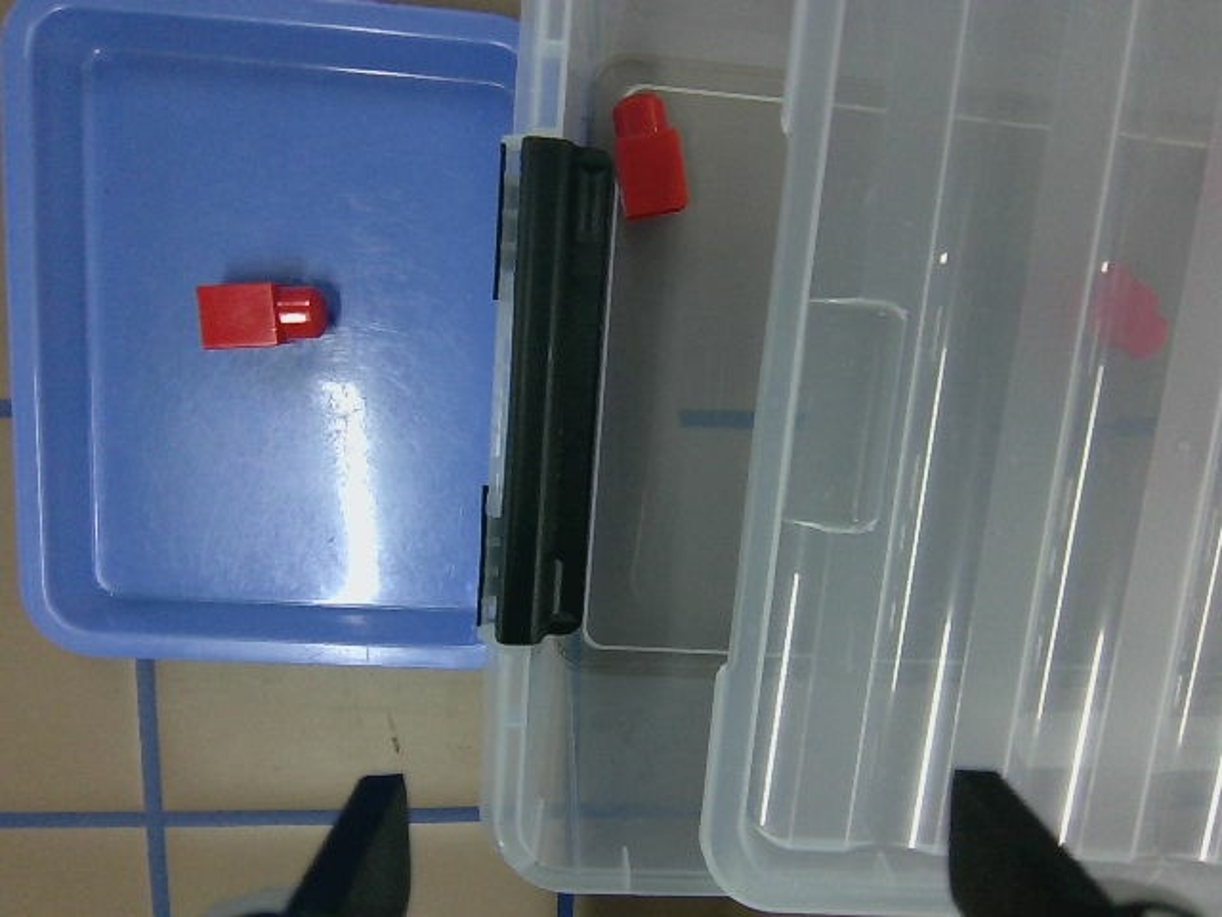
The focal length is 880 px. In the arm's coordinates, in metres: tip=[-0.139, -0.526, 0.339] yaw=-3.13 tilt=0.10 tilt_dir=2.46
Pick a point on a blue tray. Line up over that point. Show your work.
Blue tray: pixel (226, 505)
Going straight down, the gripper lands at: (594, 467)
Offset right in the image ≈ -0.199 m
Offset up in the image ≈ -0.017 m
Image right, in the arm's axes = (cos(yaw), sin(yaw)) = (cos(-3.13), sin(-3.13)) = (-1.000, -0.012)
Image up, in the arm's axes = (-sin(yaw), cos(yaw)) = (0.012, -1.000)
Move = offset right · image right + offset up · image up = -0.199 · (-1.000, -0.012) + (-0.017) · (0.012, -1.000) = (0.199, 0.019) m
New position = tip + move = (-0.139, -0.526) + (0.199, 0.019) = (0.060, -0.507) m
Distance to move = √(0.199² + 0.019²) = 0.200 m
Lined up to begin with (within 0.02 m)? 0.200 ≥ 0.02, so no
